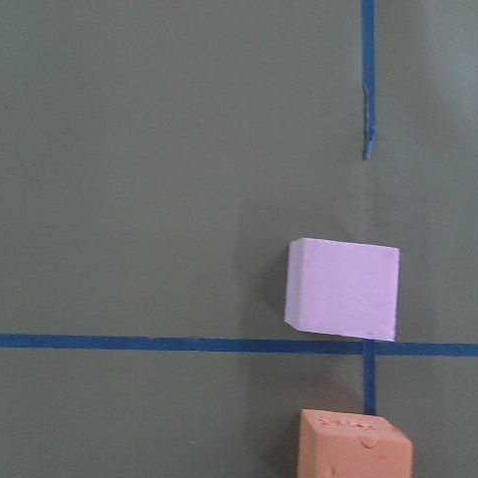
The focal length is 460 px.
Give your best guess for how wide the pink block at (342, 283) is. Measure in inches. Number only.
3.0
